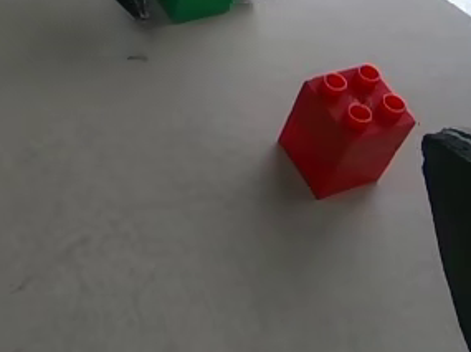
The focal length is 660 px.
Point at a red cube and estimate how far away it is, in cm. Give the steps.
Position in the image: (346, 128)
Edge pixels: (294, 163), (394, 94)
Size in pixels = sqrt((394 - 294)**2 + (163 - 94)**2) = 121 px
True size ~ 4.5 cm
Depth = focal length * true size / size in pixels = 660 * 4.5 / 121 = 24.5 cm
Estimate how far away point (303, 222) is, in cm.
23.5
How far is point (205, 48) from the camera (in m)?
0.294
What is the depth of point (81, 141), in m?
0.249
